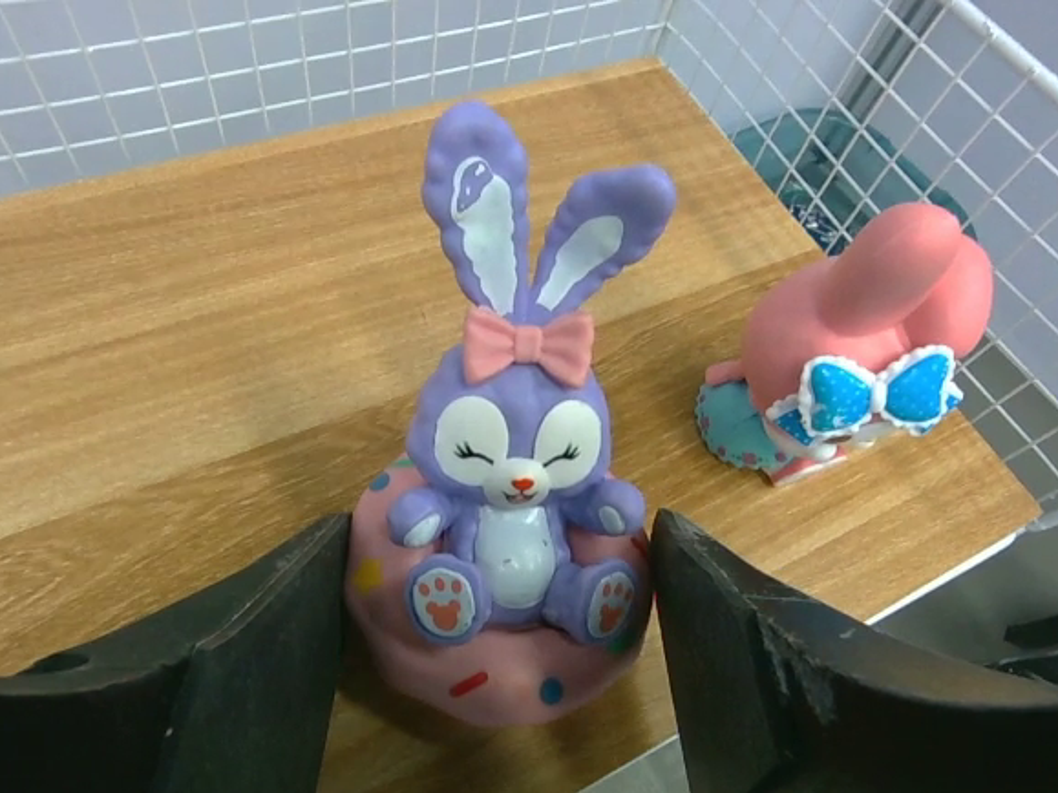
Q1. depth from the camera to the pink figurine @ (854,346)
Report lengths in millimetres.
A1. around 131 mm

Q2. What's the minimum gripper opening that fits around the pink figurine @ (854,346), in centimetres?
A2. around 3.6 cm

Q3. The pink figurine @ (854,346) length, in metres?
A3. around 0.068 m

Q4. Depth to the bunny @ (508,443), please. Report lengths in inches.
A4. around 4.7 in

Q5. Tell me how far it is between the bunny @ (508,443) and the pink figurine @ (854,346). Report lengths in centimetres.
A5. around 6.7 cm

